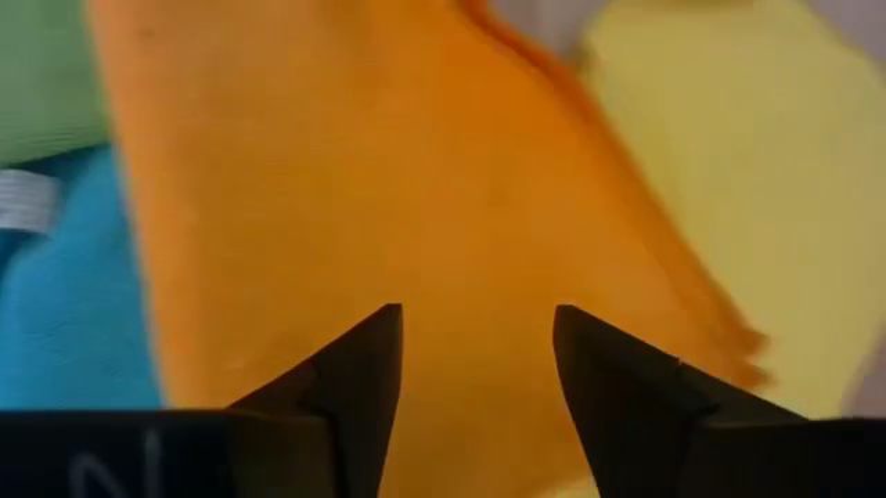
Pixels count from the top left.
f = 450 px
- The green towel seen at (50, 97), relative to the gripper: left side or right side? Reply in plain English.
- Relative to the gripper, the green towel seen at (50, 97) is on the left.
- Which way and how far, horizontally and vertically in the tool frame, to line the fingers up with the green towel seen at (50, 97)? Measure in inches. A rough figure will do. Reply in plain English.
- The alignment correction needed for the green towel seen at (50, 97) in the gripper's own frame is 6 inches left and 2 inches up.
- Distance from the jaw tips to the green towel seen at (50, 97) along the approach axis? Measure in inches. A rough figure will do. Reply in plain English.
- Depth-wise, along the approach, the green towel seen at (50, 97) lies in front of the fingers by 3 inches.
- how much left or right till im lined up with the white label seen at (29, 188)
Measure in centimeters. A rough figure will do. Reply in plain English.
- The left-right offset of the white label seen at (29, 188) with respect to the end effector is 15 centimeters left.
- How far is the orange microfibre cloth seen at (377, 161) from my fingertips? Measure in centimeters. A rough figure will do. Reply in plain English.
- Right now, the orange microfibre cloth seen at (377, 161) is 9 centimeters from the gripper tips.
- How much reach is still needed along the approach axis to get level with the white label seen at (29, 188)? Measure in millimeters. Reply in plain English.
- Ignoring sideways offset, the white label seen at (29, 188) is ahead of the fingertips along the tool axis by 53 millimeters.
